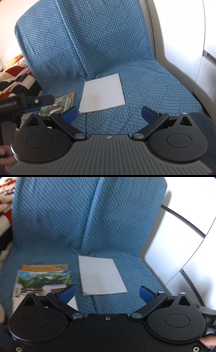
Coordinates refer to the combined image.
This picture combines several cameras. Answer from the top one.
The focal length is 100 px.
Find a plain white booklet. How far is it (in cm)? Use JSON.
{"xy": [102, 94], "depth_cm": 38.6}
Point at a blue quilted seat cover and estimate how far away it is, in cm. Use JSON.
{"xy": [155, 94], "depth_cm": 31.4}
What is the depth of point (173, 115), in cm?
23.5
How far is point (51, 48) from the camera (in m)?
0.420
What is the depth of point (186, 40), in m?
0.273
